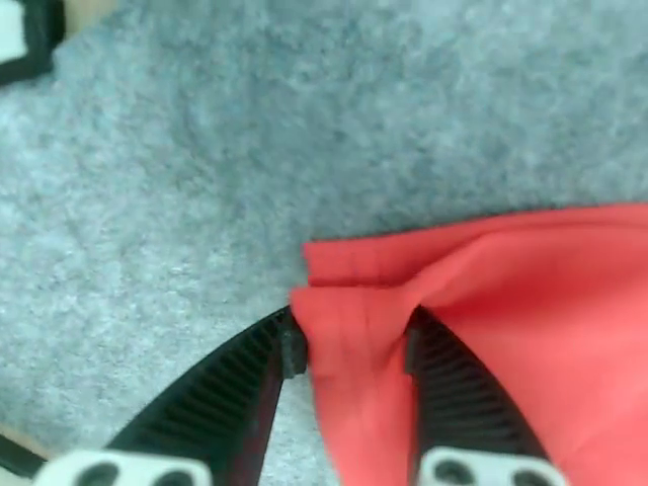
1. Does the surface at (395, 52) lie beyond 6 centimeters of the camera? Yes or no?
yes
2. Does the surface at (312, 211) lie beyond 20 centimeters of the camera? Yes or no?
no
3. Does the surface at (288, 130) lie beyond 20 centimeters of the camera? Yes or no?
no
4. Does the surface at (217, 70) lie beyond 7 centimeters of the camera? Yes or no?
yes
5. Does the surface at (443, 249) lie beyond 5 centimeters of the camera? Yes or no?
yes
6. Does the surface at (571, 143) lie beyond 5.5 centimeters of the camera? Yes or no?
yes
